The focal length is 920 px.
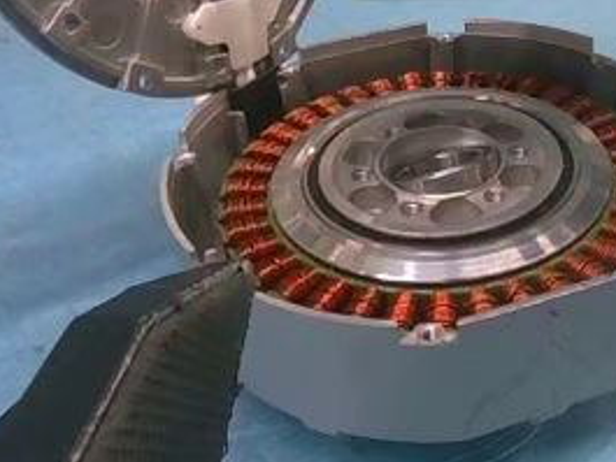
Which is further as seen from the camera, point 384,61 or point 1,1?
point 384,61

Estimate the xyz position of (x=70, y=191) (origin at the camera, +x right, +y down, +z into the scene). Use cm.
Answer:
(-5.3, -0.9, 22.0)

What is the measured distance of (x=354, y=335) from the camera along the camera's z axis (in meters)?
0.126

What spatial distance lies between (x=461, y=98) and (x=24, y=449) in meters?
0.126

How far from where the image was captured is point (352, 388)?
0.433ft

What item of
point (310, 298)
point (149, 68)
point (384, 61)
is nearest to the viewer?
point (310, 298)

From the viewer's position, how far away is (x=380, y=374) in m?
0.129

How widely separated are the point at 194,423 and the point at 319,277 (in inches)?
2.25

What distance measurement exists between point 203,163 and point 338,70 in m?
0.039

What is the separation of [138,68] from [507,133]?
0.067 meters

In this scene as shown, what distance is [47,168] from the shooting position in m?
0.230

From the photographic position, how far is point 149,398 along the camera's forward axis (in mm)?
79

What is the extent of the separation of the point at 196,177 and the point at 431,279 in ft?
0.164

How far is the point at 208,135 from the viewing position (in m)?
0.175

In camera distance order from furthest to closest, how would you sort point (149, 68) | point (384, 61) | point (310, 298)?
point (384, 61) → point (149, 68) → point (310, 298)

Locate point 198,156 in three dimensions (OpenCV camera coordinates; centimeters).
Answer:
(-1.9, -1.3, 17.0)

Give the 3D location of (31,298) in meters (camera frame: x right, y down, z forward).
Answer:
(-0.054, 0.013, 0.191)

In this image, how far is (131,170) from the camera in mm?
224

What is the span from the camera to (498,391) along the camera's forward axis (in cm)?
13.1

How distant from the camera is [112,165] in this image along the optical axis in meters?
0.227

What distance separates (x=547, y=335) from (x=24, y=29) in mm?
94

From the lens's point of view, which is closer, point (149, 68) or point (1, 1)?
point (1, 1)

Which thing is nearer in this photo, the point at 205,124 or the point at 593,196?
the point at 593,196
